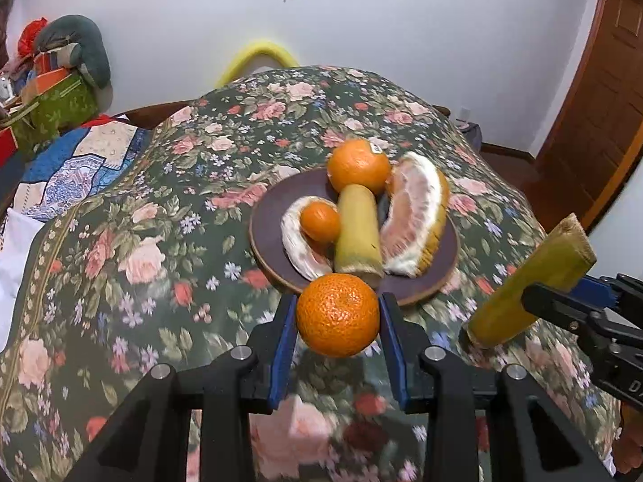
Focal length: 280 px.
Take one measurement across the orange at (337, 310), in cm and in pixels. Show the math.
True size ≈ 3.4 cm
Opposite edges: (336, 273), (339, 357)
Size in pixels = √((339 - 336)² + (357 - 273)²) = 84 px
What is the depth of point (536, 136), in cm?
177.6
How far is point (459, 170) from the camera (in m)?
0.41
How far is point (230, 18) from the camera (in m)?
0.93
